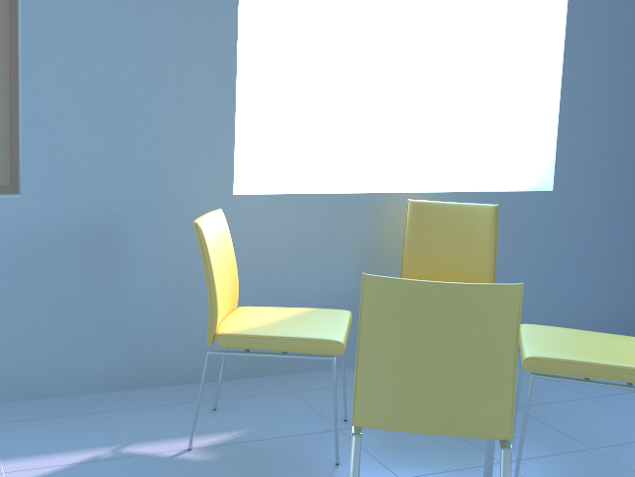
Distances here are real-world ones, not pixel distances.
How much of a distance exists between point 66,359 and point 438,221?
1476 mm

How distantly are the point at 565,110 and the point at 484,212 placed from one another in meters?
0.77

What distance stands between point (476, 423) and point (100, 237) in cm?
158

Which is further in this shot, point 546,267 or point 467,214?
point 546,267

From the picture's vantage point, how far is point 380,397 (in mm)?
1986

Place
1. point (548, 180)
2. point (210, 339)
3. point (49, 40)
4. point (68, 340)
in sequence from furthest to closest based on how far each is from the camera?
point (548, 180) → point (68, 340) → point (49, 40) → point (210, 339)

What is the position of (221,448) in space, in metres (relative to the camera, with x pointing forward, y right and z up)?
(2.68, -0.30, -0.64)

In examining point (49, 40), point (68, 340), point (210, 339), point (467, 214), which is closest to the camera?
point (210, 339)

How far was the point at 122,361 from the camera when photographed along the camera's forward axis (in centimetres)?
312

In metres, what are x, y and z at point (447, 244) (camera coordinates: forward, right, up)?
(3.35, 0.50, -0.02)

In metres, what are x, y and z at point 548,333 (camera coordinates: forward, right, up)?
(2.73, 0.71, -0.29)

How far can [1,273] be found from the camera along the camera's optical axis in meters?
2.88

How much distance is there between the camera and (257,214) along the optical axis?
10.7 feet

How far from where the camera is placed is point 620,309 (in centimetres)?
411

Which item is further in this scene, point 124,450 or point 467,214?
point 467,214

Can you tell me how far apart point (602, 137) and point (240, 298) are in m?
1.80

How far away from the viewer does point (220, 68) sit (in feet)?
10.2

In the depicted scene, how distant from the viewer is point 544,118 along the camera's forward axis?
3.86 m

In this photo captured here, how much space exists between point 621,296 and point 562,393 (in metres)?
0.93

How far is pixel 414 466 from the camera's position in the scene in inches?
103

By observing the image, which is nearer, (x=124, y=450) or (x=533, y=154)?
(x=124, y=450)

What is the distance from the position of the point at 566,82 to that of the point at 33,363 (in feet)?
8.06

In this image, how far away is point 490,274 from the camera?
331 centimetres
